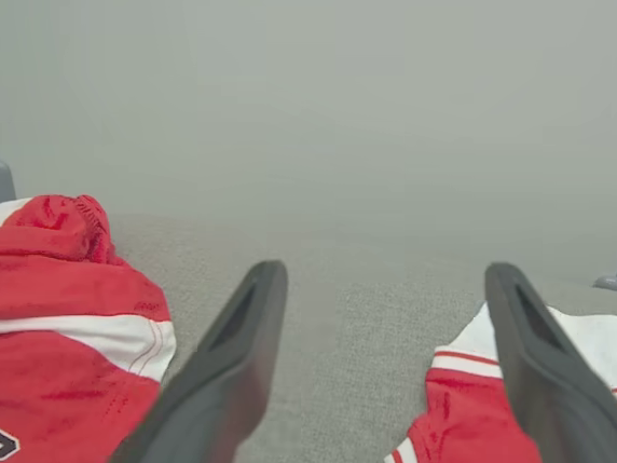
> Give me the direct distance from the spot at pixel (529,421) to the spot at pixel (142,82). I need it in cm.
I get 78.8 centimetres.
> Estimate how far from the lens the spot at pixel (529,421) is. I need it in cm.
I'd say 7.5 centimetres.
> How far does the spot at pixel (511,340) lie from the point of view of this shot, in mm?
The camera is 81 millimetres from the spot at pixel (511,340).
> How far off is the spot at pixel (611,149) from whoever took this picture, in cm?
Estimated at 61.9 centimetres.
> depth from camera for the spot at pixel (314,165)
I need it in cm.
I'd say 75.5 centimetres.
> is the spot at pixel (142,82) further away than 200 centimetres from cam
Nope
